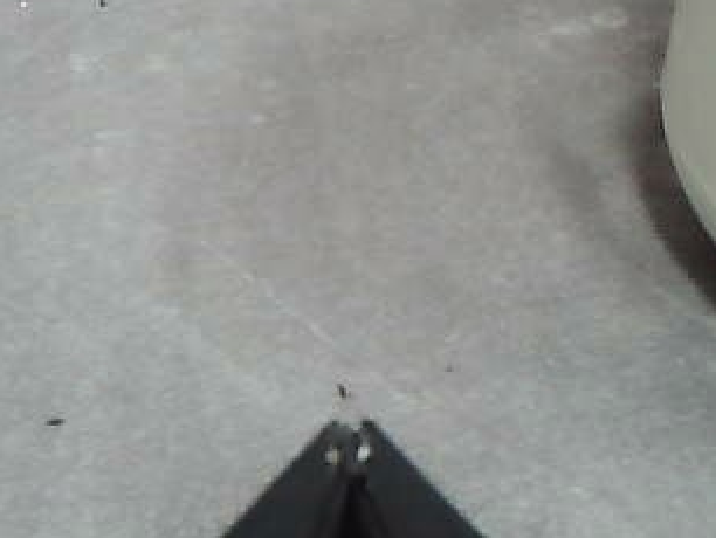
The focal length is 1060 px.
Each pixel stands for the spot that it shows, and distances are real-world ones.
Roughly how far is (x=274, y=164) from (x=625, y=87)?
0.13m

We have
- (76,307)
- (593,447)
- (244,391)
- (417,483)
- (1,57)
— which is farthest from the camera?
(1,57)

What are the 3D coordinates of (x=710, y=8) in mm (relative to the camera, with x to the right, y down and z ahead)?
(82, -61, 248)

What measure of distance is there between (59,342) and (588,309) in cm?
14.3

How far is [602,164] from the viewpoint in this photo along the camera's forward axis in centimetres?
33.8

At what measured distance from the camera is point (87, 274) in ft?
1.02

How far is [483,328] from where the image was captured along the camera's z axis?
0.931 ft

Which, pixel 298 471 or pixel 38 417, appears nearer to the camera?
pixel 298 471

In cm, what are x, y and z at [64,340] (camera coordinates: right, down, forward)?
(-8.0, 1.9, 29.0)

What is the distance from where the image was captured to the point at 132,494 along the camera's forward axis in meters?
0.25

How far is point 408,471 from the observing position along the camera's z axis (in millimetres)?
115

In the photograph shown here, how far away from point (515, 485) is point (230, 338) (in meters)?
0.09

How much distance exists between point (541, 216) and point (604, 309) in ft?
0.14

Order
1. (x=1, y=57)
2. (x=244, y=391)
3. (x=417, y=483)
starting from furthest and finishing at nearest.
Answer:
(x=1, y=57) → (x=244, y=391) → (x=417, y=483)

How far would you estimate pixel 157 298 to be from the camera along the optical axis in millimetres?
301

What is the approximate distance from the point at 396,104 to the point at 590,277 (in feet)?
0.36

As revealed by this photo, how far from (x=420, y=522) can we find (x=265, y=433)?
161mm

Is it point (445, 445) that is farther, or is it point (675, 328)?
point (675, 328)

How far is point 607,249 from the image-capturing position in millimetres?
306

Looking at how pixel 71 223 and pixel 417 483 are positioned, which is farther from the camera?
pixel 71 223

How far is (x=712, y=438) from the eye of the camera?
251 millimetres

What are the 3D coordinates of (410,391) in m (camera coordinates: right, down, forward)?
(0.013, 0.031, 0.267)

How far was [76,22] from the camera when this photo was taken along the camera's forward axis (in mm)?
441
